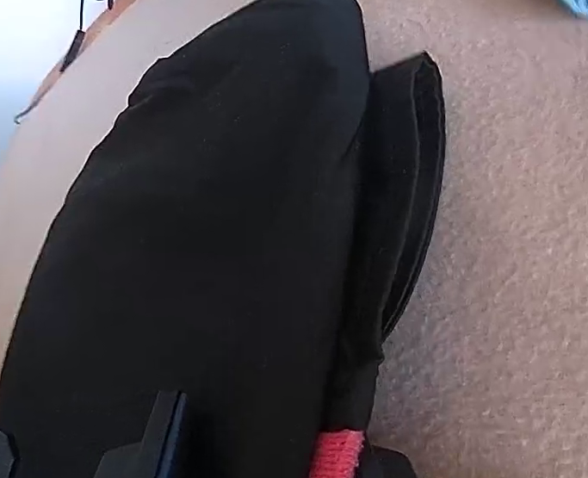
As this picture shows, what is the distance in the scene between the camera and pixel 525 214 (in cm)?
11.2

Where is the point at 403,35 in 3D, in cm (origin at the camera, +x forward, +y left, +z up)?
(16.8, -3.8, 6.8)

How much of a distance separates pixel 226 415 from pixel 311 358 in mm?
23

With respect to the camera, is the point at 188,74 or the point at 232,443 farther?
the point at 188,74

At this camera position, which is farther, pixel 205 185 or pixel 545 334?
pixel 205 185

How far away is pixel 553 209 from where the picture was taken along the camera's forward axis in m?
0.108

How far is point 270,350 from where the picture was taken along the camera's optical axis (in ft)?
0.359

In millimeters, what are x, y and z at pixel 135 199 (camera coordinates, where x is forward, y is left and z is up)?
(167, 51, 13)

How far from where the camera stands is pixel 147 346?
136mm

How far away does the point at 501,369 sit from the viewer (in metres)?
0.101

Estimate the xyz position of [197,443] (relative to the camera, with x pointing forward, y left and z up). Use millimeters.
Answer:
(110, 21, -45)

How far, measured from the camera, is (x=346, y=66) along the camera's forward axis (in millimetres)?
139

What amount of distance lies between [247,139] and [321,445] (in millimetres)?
85

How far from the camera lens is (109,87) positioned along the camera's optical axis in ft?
1.271

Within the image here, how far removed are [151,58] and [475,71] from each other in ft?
0.856

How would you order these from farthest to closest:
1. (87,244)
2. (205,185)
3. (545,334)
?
(87,244), (205,185), (545,334)

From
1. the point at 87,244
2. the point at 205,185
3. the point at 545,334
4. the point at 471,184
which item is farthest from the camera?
the point at 87,244

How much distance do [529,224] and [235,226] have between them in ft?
0.234

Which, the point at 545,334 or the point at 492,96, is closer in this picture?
the point at 545,334

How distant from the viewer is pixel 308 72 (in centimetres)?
14.0

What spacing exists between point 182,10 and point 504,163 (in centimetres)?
29.2

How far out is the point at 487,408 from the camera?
9.9 cm

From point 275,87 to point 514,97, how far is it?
0.215 feet
